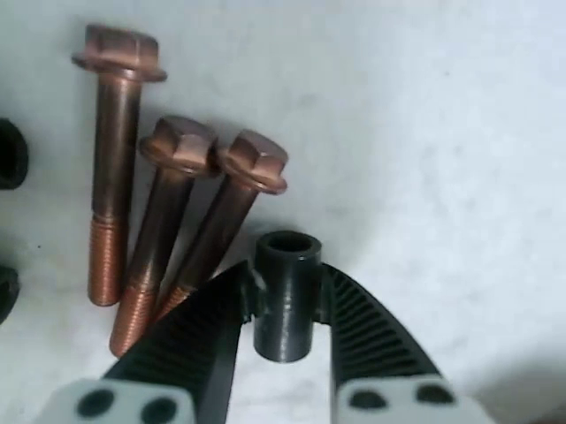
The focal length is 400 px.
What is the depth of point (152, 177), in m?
0.123
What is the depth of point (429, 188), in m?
0.122
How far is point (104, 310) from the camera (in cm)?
13.4
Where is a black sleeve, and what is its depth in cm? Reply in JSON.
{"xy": [286, 305], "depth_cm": 11.3}
